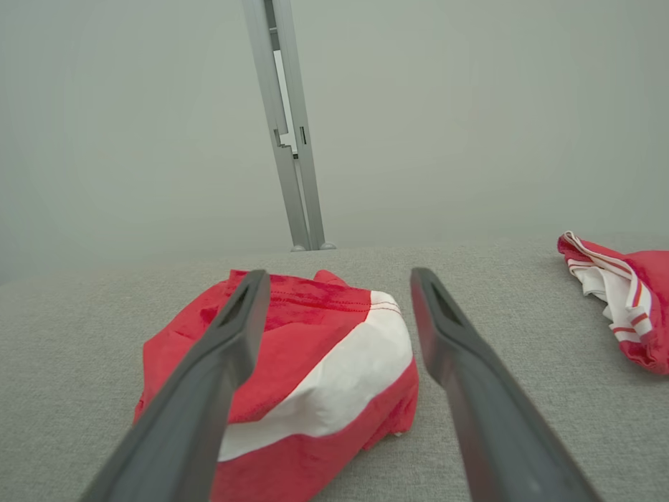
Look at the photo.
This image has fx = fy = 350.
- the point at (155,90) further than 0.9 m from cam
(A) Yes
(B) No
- B
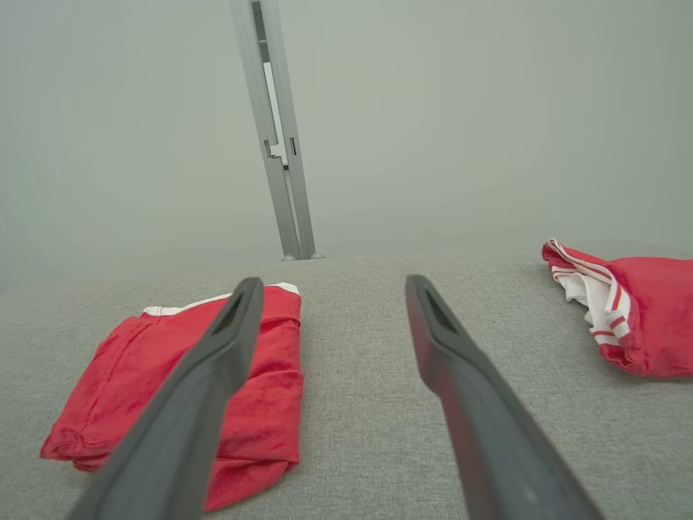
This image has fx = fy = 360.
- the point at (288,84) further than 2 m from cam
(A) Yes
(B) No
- B
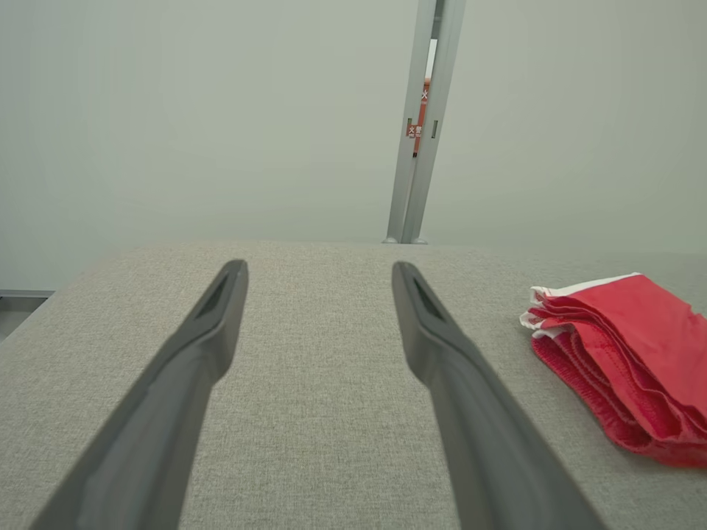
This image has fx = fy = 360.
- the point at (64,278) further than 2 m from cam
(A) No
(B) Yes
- A
